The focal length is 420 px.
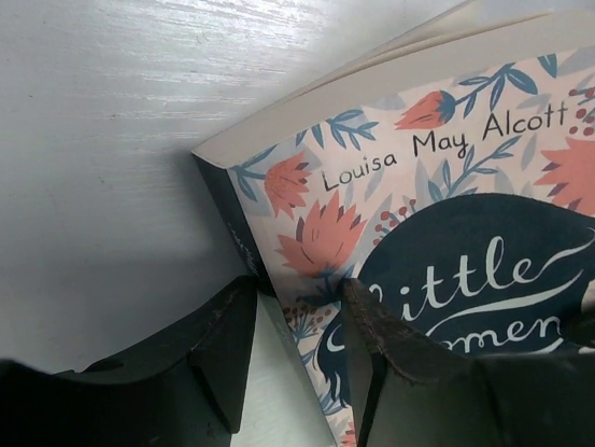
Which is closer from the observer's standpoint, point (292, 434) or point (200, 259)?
point (200, 259)

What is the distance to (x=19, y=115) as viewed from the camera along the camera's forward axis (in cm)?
9.4

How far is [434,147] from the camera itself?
0.133 m

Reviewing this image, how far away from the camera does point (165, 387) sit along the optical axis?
62 mm

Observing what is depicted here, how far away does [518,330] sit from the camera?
0.559ft

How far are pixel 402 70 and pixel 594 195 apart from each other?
86 millimetres

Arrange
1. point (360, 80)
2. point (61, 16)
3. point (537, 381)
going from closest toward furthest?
point (537, 381) → point (61, 16) → point (360, 80)

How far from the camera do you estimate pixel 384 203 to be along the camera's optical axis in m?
0.136

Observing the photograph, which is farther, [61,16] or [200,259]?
[200,259]

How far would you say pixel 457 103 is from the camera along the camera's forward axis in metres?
0.129

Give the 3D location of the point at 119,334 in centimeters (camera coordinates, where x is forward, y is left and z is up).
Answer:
(12.8, 5.4, -3.4)

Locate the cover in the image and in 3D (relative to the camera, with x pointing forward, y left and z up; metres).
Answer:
(473, 191), at (0.144, -0.061, 0.011)

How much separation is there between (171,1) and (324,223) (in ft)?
0.231

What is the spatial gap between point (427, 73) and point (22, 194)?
0.116 meters

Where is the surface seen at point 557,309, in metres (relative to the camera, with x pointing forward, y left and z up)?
(0.166, -0.107, -0.035)

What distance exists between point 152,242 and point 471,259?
0.112m

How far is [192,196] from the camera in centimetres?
12.5

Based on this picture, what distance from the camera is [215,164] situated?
0.114 m
